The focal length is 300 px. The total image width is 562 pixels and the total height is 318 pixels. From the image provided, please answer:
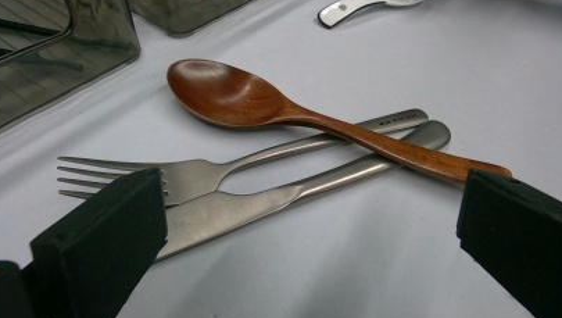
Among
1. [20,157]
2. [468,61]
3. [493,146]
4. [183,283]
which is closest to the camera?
[183,283]

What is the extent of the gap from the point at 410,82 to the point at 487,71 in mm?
75

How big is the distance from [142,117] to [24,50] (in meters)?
0.056

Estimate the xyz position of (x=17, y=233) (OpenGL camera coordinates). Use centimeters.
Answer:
(-10.5, -3.0, -12.1)

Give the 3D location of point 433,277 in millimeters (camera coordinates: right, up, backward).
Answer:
(66, -51, -129)

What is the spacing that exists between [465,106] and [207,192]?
0.587 feet

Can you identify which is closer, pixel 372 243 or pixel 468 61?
pixel 372 243

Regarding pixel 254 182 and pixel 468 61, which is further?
pixel 468 61

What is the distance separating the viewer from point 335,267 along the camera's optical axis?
4.99 inches

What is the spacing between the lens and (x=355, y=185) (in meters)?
0.153

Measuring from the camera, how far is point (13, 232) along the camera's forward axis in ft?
0.396

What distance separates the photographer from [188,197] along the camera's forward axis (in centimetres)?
13.5

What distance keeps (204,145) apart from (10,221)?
0.085 meters

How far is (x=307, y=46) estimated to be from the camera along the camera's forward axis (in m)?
0.222

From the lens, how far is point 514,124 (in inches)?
7.76

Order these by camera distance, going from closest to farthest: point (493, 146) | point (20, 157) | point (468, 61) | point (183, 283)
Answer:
point (183, 283) < point (20, 157) < point (493, 146) < point (468, 61)

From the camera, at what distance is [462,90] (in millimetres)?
213

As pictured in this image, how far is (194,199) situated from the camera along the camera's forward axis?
0.135 meters

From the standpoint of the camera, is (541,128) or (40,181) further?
(541,128)

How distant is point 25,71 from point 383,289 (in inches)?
7.41

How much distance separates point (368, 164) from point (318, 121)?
0.111ft

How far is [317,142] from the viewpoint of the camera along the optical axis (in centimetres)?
16.0

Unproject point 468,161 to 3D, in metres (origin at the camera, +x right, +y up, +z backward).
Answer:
(0.095, -0.001, -0.150)
